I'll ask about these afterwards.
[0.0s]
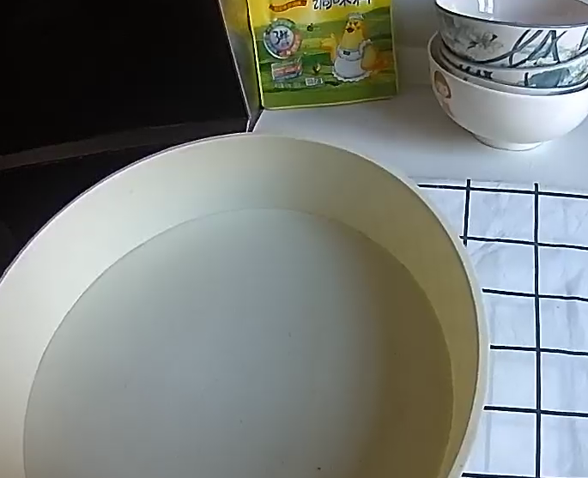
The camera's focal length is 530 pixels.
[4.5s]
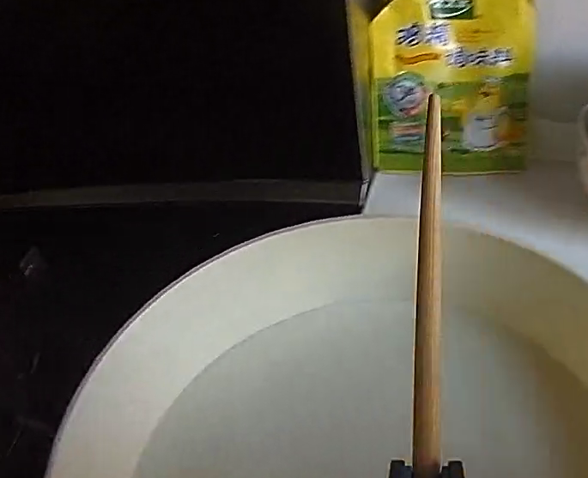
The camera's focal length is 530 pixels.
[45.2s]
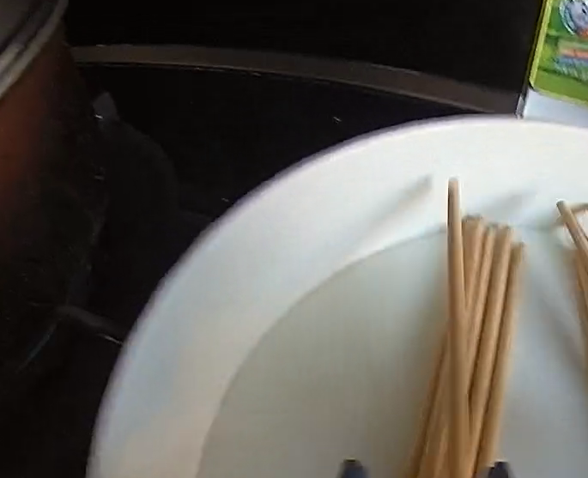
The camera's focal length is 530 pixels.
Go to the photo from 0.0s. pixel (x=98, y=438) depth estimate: 10.8 inches.
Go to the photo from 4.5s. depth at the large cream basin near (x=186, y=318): 10.9 inches.
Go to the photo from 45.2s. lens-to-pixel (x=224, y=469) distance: 7.1 inches.
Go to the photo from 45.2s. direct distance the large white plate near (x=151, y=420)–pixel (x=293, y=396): 2.4 inches.
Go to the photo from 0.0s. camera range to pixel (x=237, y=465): 9.7 inches.
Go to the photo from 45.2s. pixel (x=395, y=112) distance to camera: 13.4 inches.
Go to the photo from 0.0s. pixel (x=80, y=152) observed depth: 20.8 inches.
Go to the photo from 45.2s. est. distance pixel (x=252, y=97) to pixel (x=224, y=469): 10.5 inches.
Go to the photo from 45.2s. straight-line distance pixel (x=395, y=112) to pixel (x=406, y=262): 5.9 inches.
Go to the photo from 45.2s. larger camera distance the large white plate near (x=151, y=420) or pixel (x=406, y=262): Pixel (x=406, y=262).
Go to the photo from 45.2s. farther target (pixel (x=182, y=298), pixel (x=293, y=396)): Pixel (x=293, y=396).
